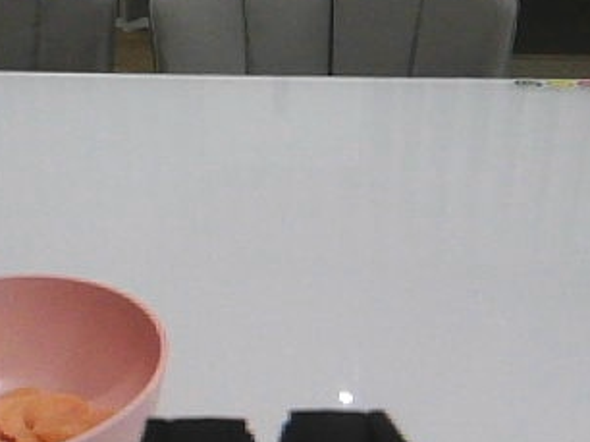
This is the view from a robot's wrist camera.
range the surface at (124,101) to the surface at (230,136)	0.134 metres.
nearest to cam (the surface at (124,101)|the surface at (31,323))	The surface at (31,323).
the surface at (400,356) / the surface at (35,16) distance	1.030 metres.
